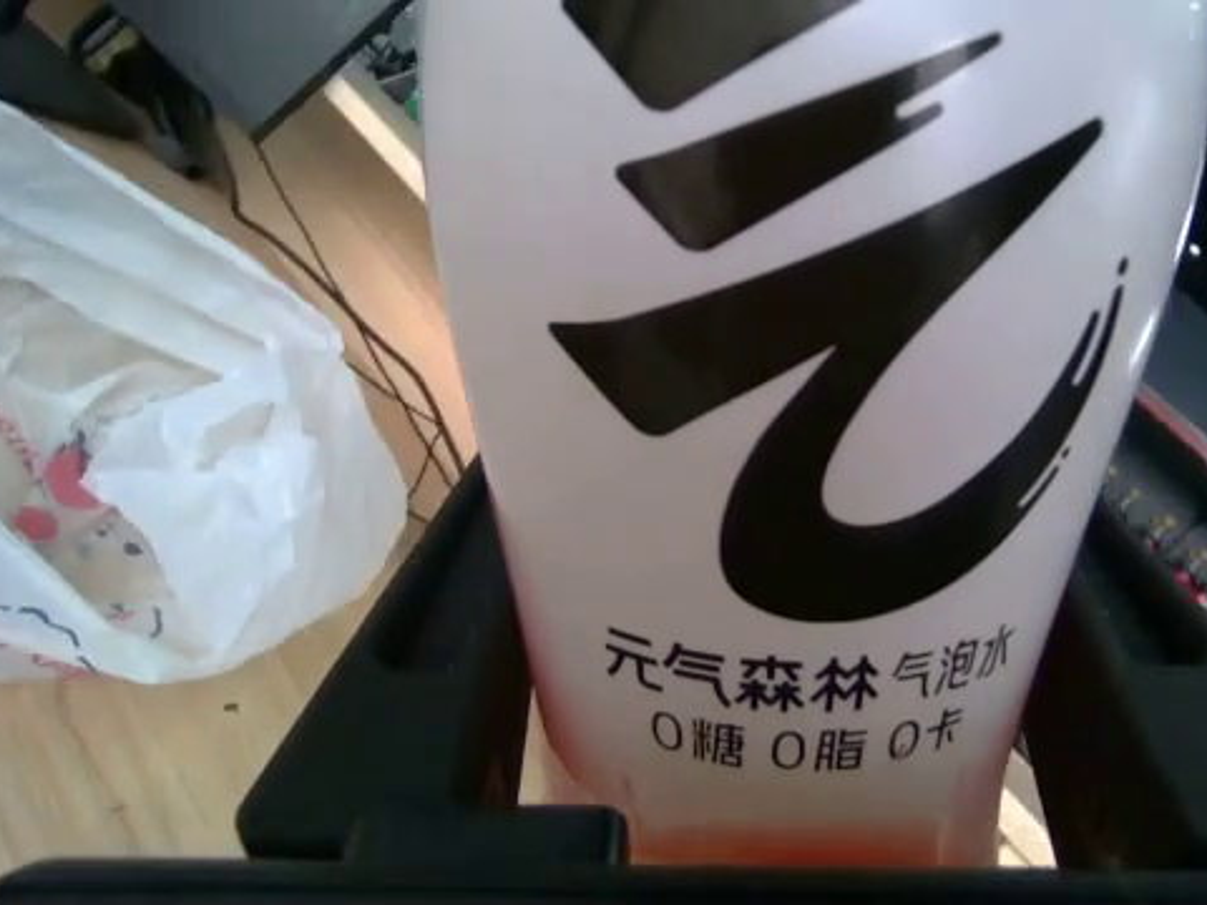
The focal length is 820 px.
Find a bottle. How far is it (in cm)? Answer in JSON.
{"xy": [810, 212], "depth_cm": 5.5}
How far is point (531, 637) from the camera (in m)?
0.085
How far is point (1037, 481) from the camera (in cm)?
6.8
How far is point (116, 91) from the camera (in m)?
0.691
